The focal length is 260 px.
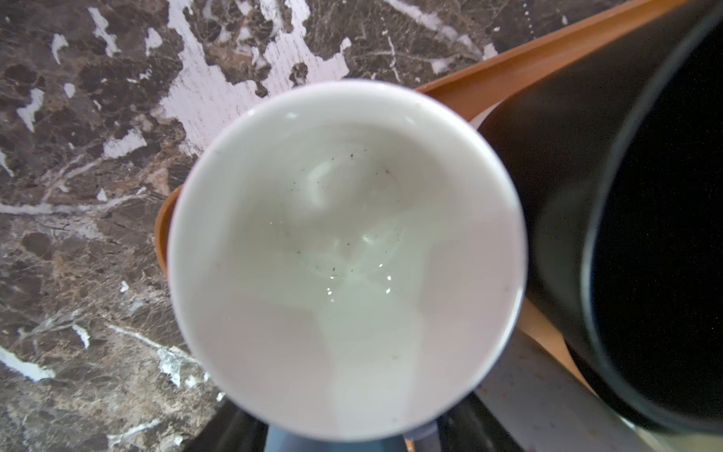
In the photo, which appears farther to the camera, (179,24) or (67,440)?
(67,440)

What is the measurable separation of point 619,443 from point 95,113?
0.849 feet

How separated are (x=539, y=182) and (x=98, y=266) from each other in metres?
0.22

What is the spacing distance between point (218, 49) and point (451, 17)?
0.382 ft

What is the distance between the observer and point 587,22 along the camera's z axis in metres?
0.12

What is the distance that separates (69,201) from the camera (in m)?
0.14

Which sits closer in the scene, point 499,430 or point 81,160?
point 499,430

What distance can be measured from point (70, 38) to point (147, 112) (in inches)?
1.79

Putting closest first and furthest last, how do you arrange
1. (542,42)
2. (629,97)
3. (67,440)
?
(629,97) < (542,42) < (67,440)

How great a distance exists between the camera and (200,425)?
0.18 meters

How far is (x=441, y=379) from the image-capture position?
0.07m

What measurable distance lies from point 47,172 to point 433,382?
0.702 feet

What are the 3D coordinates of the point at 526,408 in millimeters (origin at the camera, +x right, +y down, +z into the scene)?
(61, 63, 100)

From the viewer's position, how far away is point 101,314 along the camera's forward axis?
15.9 cm

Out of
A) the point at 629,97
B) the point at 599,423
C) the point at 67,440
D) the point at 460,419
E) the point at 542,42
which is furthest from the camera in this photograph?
the point at 67,440

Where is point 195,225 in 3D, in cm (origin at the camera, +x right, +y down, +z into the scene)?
(-4.0, 0.0, 6.1)

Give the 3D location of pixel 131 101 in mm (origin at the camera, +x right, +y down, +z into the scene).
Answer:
(-120, -61, 132)

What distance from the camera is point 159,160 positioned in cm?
13.9

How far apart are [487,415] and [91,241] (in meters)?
0.21

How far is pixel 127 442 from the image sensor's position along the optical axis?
0.18 m

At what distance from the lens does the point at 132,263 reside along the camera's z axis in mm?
152

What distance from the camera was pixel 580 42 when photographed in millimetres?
132

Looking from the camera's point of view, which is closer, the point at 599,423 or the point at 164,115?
the point at 599,423
